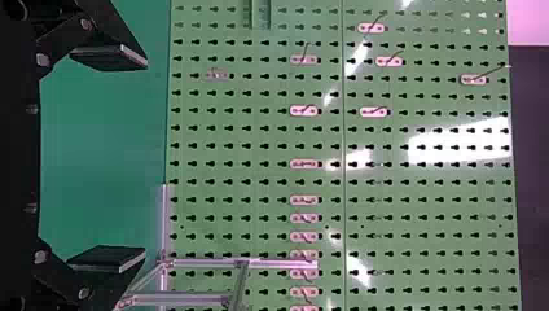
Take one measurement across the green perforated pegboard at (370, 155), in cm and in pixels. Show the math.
Actual size ~ 96.7 cm
Endpoints: (167, 155), (510, 155)
Size in pixels = 510 - 167 = 343 px
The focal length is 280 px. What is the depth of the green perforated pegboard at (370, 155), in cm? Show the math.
Depth = focal length * actual size / size in pixels = 280 * 96.7 / 343 = 78.9 cm
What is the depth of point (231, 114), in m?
0.766
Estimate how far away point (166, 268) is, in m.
0.721
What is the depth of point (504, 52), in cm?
81.5
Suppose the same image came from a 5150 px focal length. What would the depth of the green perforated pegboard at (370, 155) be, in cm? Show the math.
Depth = focal length * actual size / size in pixels = 5150 * 96.7 / 343 = 1451.9 cm
